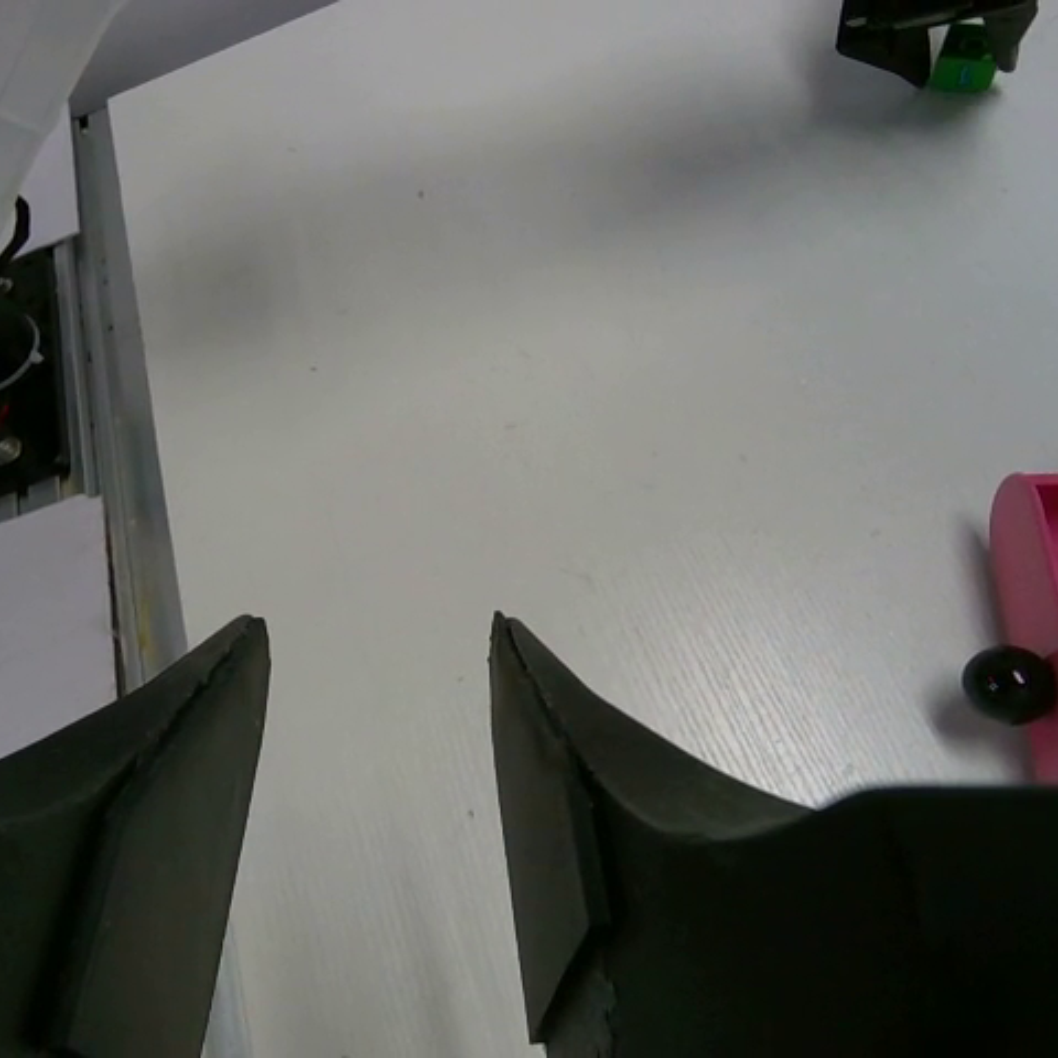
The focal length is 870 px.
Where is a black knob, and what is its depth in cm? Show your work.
Pixel: (1010, 682)
Endpoints: (1009, 646), (1009, 724)
Apparent size = 724 − 646 = 78 px
Physical size ≈ 2.9 cm
Distance = focal length × physical size ÷ apparent size = 870 × 2.9 ÷ 78 = 32.3 cm
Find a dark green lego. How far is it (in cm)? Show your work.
Pixel: (966, 67)
Endpoints: (941, 51), (998, 70)
Apparent size = √((998 − 941)² + (70 − 51)²) = 60 px
Physical size ≈ 3.2 cm
Distance = focal length × physical size ÷ apparent size = 870 × 3.2 ÷ 60 = 46.4 cm
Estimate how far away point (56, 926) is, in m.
0.063
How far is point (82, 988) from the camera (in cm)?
6.8
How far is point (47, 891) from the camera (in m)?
0.061
